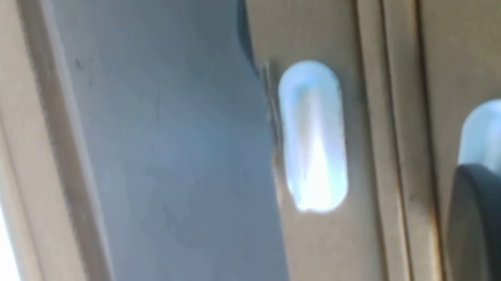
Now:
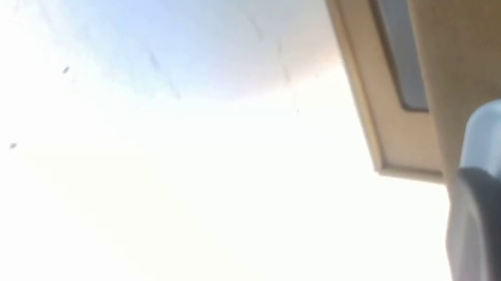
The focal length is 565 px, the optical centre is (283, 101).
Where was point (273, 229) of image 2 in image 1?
out of view
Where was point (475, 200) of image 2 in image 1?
on the gripper
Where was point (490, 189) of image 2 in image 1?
on the gripper
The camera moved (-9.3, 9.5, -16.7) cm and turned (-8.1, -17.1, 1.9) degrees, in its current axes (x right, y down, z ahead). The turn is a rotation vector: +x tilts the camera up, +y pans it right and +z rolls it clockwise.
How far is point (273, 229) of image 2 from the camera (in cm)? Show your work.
Same point in image 1: out of view, so can't triangulate
Depth ≈ 33.4 cm
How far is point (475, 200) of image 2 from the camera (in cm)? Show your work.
Same point in image 1: it moves with the camera, so can't triangulate
Depth ≈ 9.5 cm
